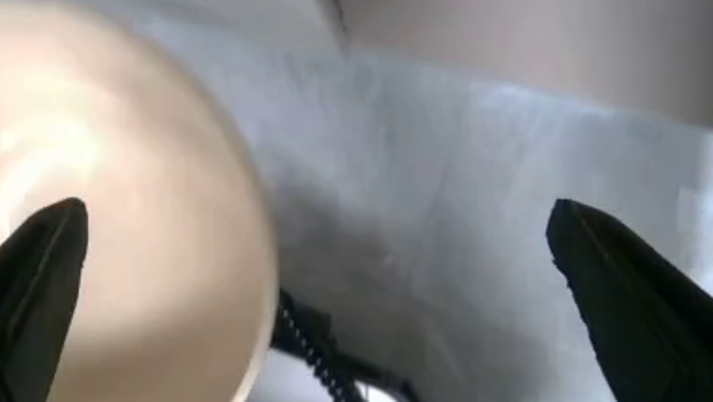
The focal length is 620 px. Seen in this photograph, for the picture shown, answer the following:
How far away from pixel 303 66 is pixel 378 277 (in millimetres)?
271

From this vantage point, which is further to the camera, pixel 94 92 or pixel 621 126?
pixel 621 126

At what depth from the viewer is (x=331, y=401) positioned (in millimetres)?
496

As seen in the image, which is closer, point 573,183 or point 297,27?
point 297,27

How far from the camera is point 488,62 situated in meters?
0.611

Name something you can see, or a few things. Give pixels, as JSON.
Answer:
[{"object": "bowl", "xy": [149, 269]}]

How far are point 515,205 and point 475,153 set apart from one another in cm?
7.4

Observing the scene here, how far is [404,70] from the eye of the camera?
74.5 cm

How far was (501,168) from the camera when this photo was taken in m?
0.728

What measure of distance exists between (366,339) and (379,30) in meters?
0.352

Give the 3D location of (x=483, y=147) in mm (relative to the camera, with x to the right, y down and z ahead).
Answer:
(142, -61, 732)

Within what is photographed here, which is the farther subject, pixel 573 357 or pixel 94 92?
pixel 573 357

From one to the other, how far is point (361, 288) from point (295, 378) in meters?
0.250

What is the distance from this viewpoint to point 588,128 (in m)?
0.720

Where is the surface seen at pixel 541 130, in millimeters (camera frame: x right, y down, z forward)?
(204, -78, 726)

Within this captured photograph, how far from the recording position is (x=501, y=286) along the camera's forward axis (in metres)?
0.719

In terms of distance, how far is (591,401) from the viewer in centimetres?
69.9

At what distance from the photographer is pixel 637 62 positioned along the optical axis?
1.950ft
